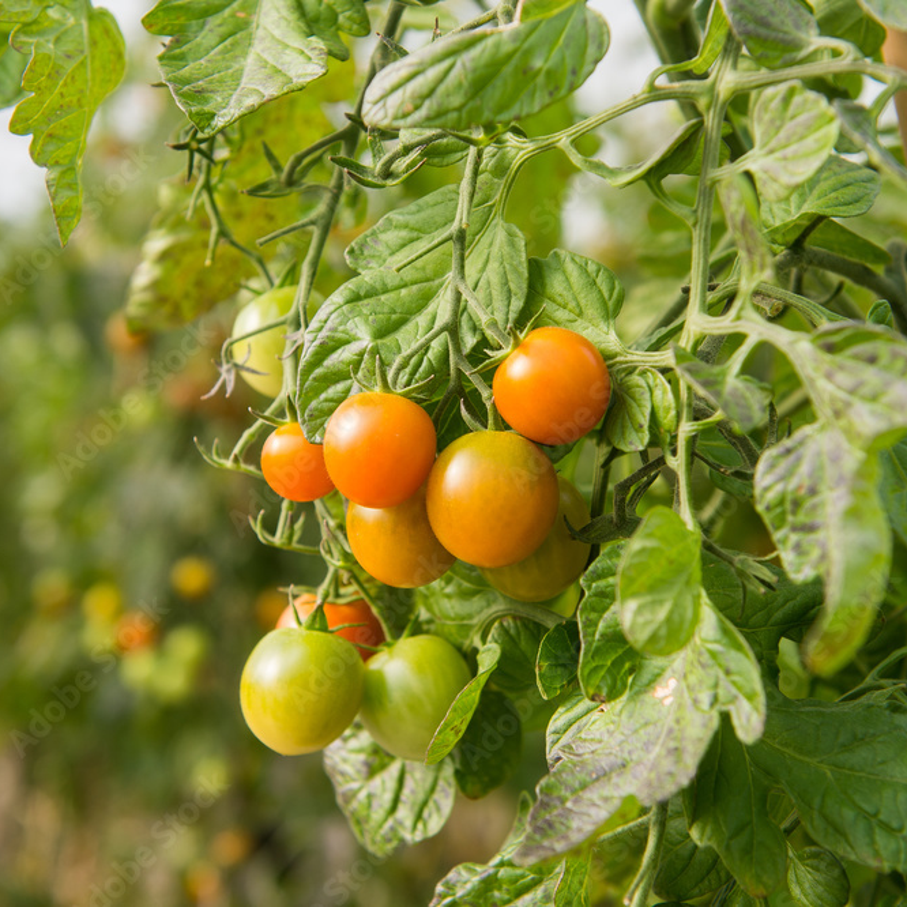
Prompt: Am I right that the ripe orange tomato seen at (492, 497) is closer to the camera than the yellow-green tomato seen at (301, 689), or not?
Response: Yep

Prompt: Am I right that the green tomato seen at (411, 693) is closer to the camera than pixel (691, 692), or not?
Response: Nope

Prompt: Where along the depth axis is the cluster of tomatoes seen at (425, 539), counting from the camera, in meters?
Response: 0.258 meters or so.

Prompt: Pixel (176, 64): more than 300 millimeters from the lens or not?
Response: Nope

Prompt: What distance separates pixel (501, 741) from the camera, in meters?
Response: The depth is 0.302 meters.

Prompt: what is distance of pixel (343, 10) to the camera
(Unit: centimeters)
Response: Estimated at 26.7 centimeters.

